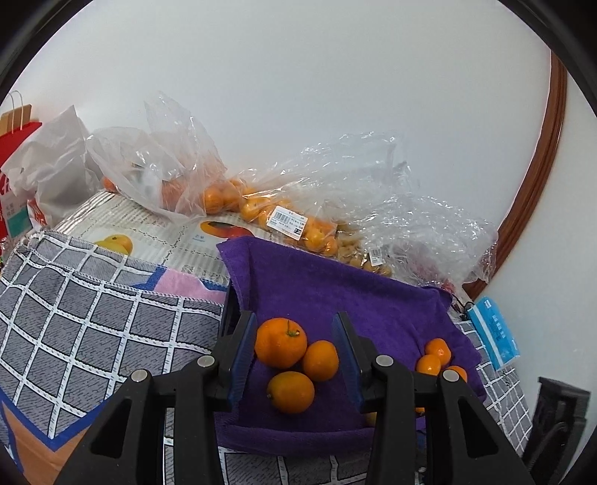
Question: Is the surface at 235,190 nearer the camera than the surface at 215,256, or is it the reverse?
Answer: The surface at 215,256

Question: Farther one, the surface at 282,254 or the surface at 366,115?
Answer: The surface at 366,115

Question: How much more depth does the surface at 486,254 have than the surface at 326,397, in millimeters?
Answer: Approximately 257 millimeters

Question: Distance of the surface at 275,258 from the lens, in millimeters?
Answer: Approximately 263 millimeters

